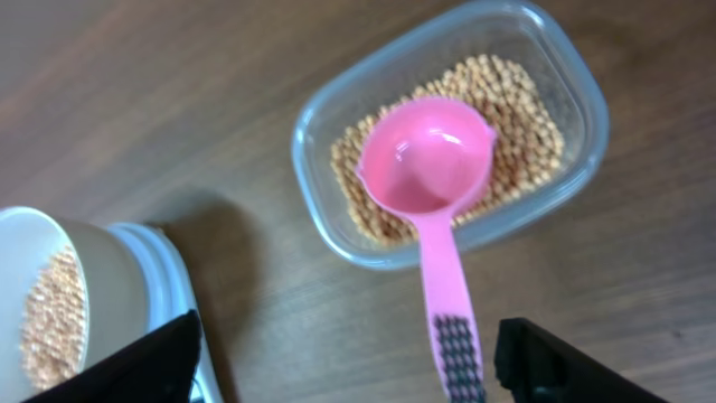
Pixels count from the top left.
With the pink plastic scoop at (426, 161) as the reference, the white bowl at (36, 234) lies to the left in the picture.
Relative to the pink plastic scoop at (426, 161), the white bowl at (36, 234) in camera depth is farther.
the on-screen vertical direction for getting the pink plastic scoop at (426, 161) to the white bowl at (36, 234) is down
